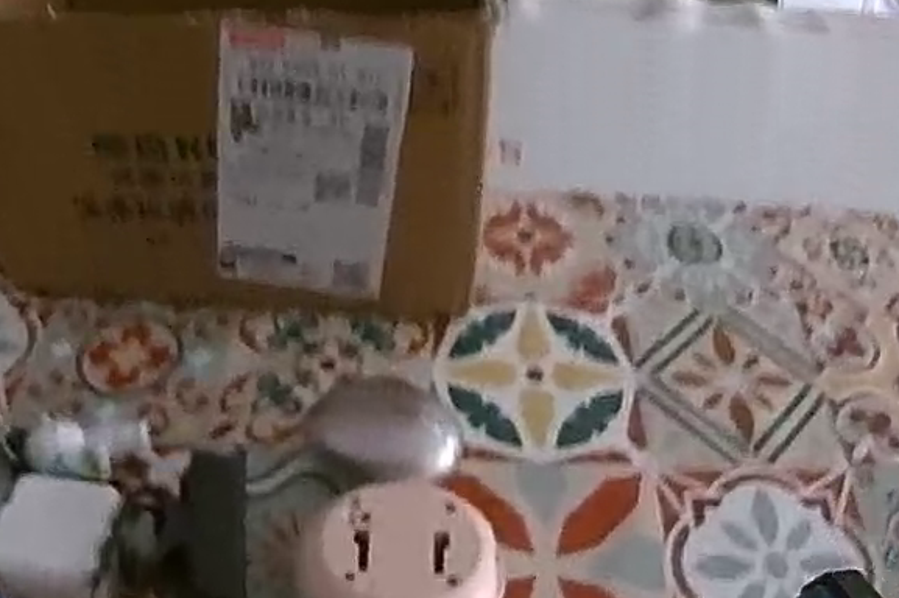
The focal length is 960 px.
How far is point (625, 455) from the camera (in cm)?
38.6
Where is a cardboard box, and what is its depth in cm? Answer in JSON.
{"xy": [223, 95], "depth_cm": 37.3}
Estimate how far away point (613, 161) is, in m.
0.55
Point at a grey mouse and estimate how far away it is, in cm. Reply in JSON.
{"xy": [379, 427], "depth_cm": 36.3}
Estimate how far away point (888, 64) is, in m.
0.67
